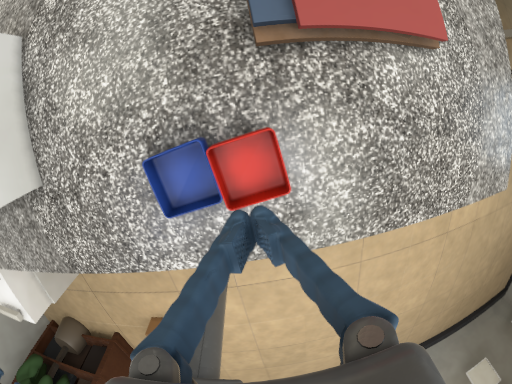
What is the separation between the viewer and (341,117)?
39.7 centimetres

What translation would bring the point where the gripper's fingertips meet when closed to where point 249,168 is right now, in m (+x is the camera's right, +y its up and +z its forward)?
(-0.010, 0.070, 0.248)

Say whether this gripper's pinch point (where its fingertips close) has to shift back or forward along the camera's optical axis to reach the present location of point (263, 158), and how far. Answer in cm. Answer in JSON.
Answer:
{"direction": "forward", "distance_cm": 24.2}

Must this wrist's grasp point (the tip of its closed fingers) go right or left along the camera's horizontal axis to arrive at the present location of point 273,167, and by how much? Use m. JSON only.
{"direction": "right", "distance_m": 0.036}

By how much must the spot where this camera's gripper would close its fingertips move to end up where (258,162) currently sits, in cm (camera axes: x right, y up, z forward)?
(0.7, 8.1, 24.4)

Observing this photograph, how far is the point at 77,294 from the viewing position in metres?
1.706

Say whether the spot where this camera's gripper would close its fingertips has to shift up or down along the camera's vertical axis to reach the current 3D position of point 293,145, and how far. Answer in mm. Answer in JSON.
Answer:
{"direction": "up", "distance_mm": 113}

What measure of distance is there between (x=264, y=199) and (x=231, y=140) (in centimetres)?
11.9

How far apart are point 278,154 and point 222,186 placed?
11.7cm

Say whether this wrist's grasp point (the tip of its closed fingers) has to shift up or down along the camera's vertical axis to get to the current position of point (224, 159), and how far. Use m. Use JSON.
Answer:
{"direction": "up", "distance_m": 0.086}

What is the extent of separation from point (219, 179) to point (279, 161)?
0.379 ft

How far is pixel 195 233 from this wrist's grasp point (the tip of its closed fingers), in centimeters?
32.7

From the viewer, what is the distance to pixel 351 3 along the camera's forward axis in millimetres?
264

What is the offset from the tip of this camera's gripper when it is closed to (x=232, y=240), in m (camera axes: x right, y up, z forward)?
(-0.012, -0.004, -0.040)

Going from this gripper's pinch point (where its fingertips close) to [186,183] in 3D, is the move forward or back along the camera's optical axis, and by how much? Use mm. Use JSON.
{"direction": "forward", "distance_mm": 253}

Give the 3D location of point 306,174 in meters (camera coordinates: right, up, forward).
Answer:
(0.098, 0.034, 0.434)

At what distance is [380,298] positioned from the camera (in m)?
1.805

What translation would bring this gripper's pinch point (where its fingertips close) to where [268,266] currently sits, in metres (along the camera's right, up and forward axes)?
(0.093, -0.516, 1.410)

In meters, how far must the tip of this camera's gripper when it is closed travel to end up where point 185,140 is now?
0.289

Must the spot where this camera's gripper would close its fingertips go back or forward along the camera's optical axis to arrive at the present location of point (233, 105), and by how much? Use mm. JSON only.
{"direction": "forward", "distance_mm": 210}
